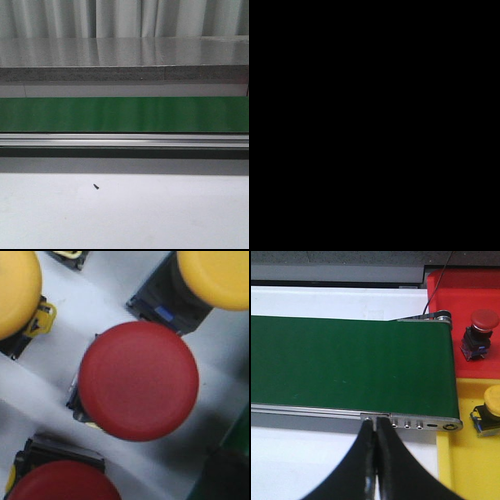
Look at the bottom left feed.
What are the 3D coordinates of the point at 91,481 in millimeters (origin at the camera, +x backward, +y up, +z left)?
(-122, -33, 10)

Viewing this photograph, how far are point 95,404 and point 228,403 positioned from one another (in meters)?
0.108

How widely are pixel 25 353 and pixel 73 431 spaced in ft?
0.148

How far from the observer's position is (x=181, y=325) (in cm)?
17.7

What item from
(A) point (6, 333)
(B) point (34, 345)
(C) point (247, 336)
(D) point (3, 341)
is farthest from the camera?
(C) point (247, 336)

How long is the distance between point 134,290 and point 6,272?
0.096 metres

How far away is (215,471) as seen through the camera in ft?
0.358

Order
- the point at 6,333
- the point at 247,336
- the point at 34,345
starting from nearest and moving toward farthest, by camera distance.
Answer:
the point at 6,333, the point at 34,345, the point at 247,336

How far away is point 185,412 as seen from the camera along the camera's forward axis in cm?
12.9

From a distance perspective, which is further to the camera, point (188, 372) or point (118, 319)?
point (118, 319)

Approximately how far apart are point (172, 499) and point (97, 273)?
11.9 cm

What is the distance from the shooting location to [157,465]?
205 mm

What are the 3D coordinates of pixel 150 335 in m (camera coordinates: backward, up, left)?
(-0.127, 0.012, -0.008)

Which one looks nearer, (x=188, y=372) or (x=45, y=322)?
(x=188, y=372)

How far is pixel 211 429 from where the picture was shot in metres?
0.211

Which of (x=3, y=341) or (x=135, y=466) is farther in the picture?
(x=135, y=466)

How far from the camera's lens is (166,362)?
127mm

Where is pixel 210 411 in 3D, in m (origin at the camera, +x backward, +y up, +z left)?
(-0.211, -0.018, -0.043)

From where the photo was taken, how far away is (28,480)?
12.0 centimetres

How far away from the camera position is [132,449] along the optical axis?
202 mm

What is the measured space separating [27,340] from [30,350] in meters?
0.021

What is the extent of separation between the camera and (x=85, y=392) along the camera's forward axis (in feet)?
0.404

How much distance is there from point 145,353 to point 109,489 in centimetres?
4.4
